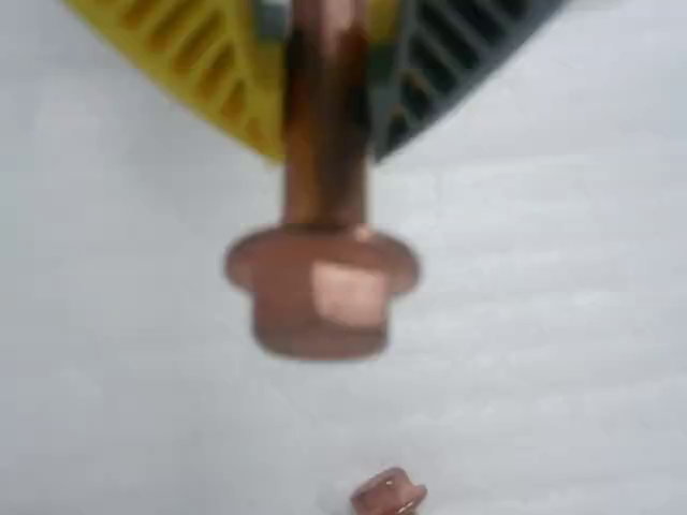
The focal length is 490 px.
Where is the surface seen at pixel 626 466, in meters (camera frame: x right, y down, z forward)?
(0.166, 0.121, 0.275)

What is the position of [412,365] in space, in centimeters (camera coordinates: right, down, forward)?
(4.6, 6.5, 27.7)

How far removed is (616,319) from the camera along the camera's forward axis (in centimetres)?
26.5

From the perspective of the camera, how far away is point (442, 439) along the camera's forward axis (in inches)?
11.03

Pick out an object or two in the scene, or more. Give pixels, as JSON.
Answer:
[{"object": "copper bolt", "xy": [321, 279]}]

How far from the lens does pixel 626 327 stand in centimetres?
26.6

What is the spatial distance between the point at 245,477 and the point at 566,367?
0.643ft

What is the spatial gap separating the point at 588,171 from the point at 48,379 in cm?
33.1

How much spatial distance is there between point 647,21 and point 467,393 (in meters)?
0.215

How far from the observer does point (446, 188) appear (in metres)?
0.264

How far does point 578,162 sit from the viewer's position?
10.10 inches

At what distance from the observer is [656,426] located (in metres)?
0.271

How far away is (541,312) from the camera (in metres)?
0.267

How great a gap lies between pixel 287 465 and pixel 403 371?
0.090 meters

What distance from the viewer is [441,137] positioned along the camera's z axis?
0.855ft
